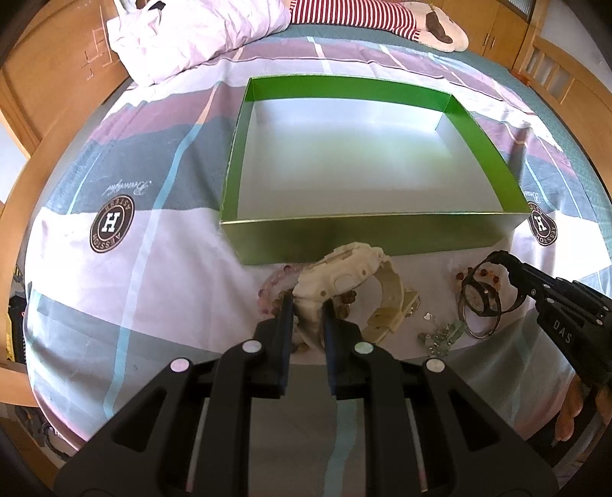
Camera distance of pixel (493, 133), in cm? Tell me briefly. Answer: Pixel (493, 133) sits about 32.3 centimeters away.
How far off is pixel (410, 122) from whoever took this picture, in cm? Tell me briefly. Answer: That's 29.0 centimeters.
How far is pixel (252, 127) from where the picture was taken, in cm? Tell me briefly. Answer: Estimated at 27.9 centimeters.
